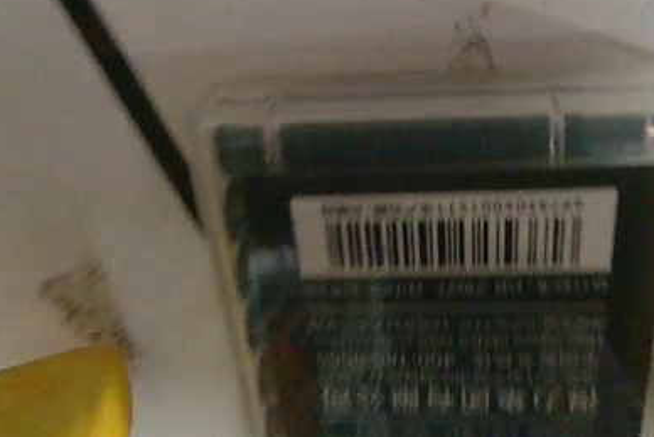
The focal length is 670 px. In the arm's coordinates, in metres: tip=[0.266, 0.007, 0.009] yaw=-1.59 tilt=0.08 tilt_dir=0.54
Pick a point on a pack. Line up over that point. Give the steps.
Pack: at (449, 306)
Where the gripper would land: (404, 383)
Gap right in the picture ≈ 0.006 m
Gap up in the picture ≈ 0.020 m
Picture right, in the arm's axes = (cos(yaw), sin(yaw)) = (cos(-1.59), sin(-1.59)) = (-0.019, -1.000)
Picture up, in the arm's axes = (-sin(yaw), cos(yaw)) = (1.000, -0.019)
Move = gap right × picture right + gap up × picture up = 0.006 × (-0.019, -1.000) + 0.020 × (1.000, -0.019) = (0.020, -0.006) m
New position = tip + move = (0.266, 0.007) + (0.020, -0.006) = (0.286, 0.001) m
Length of the move = √(0.020² + (-0.006)²) = 0.021 m
Already lined up (within 0.02 m)? 0.021 ≥ 0.02, so no
